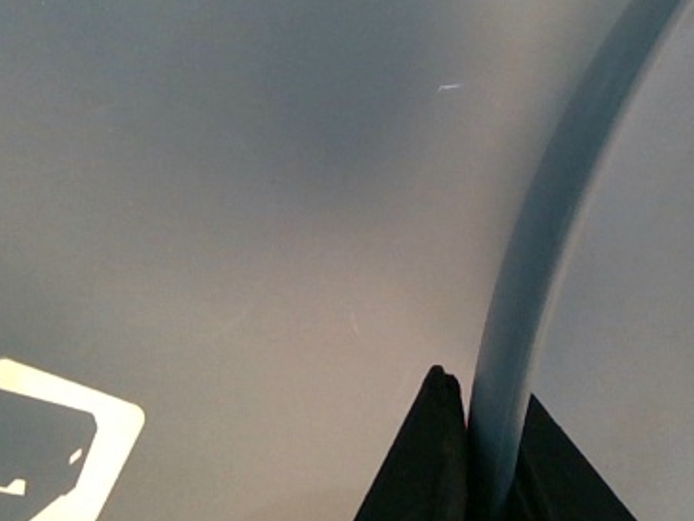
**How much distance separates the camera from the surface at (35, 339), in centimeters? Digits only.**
30.4

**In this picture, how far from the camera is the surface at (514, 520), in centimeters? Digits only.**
7.6

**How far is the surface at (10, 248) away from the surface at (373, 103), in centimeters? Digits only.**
17.1

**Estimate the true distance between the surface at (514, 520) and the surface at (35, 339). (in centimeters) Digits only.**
26.6

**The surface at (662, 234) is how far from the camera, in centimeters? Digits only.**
12.2

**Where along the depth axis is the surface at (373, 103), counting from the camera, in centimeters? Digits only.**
36.3

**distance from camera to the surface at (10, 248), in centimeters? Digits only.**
29.8

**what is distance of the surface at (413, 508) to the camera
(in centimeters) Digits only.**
7.4

